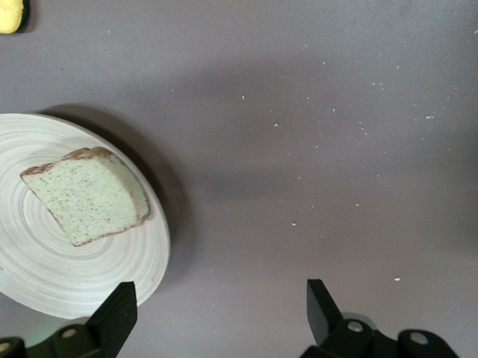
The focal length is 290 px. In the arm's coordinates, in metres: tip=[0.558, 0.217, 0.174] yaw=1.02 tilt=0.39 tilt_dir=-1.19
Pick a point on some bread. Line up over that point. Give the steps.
Bread: pixel (90, 192)
Where the gripper would land: (266, 171)
Offset right in the picture ~ -0.212 m
Offset up in the picture ~ -0.035 m
Picture right, in the arm's axes = (cos(yaw), sin(yaw)) = (cos(1.02), sin(1.02)) = (0.523, 0.852)
Picture up, in the arm's axes = (-sin(yaw), cos(yaw)) = (-0.852, 0.523)
Move = offset right * picture right + offset up * picture up = -0.212 * (0.523, 0.852) + (-0.035) * (-0.852, 0.523) = (-0.081, -0.199) m
Goal = tip + move = (0.558, 0.217) + (-0.081, -0.199) = (0.477, 0.018) m
Distance to move = sqrt((-0.081)**2 + (-0.199)**2) = 0.215 m
Lined up before the move (within 0.02 m)? 0.215 >= 0.02, so no
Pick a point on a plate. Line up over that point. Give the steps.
Plate: pixel (58, 279)
Where the gripper would land: (266, 171)
Offset right in the picture ~ -0.323 m
Offset up in the picture ~ -0.208 m
Picture right, in the arm's axes = (cos(yaw), sin(yaw)) = (cos(1.02), sin(1.02)) = (0.523, 0.852)
Picture up, in the arm's axes = (-sin(yaw), cos(yaw)) = (-0.852, 0.523)
Move = offset right * picture right + offset up * picture up = -0.323 * (0.523, 0.852) + (-0.208) * (-0.852, 0.523) = (0.008, -0.384) m
Goal = tip + move = (0.558, 0.217) + (0.008, -0.384) = (0.566, -0.167) m
Distance to move = sqrt(0.008**2 + (-0.384)**2) = 0.384 m
Lined up before the move (within 0.02 m)? 0.384 >= 0.02, so no
